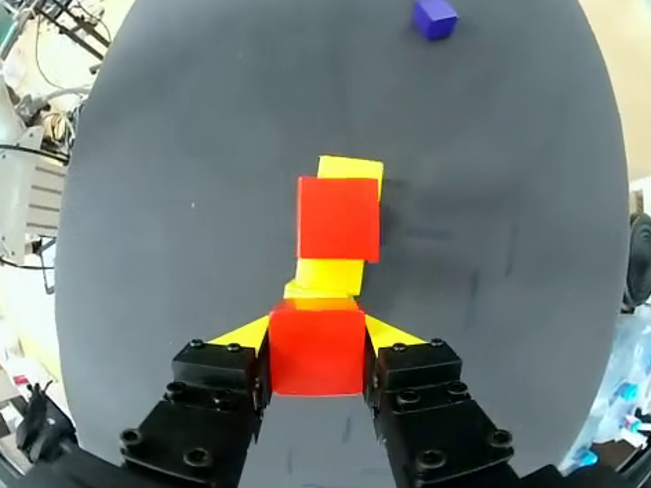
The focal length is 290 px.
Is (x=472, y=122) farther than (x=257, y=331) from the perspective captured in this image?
Yes

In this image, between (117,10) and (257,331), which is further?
(117,10)

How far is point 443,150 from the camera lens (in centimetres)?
21.4

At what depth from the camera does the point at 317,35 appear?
0.224m

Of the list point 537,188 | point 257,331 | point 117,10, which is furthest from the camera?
point 117,10

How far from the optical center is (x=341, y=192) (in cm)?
10.6

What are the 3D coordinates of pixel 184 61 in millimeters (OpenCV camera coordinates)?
(-152, -190, 238)

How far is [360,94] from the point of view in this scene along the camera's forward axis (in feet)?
0.722

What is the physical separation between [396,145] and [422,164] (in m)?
0.026

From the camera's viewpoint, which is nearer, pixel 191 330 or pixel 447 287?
pixel 447 287

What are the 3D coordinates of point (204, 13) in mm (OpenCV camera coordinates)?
(-143, -263, 237)

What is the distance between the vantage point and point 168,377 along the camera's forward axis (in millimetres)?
238

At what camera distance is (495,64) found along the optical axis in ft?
0.676

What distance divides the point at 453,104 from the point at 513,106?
0.065 meters

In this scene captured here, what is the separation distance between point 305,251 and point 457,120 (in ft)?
0.625

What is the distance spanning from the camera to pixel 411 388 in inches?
2.65

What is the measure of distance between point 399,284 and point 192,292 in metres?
0.173

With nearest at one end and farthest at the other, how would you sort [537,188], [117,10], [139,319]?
[537,188]
[139,319]
[117,10]

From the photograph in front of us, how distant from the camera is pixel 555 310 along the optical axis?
202mm

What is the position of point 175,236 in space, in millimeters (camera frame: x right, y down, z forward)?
(-133, -4, 236)

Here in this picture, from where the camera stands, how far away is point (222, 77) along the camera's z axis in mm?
233

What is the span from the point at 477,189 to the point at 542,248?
84mm

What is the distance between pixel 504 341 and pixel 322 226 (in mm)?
207
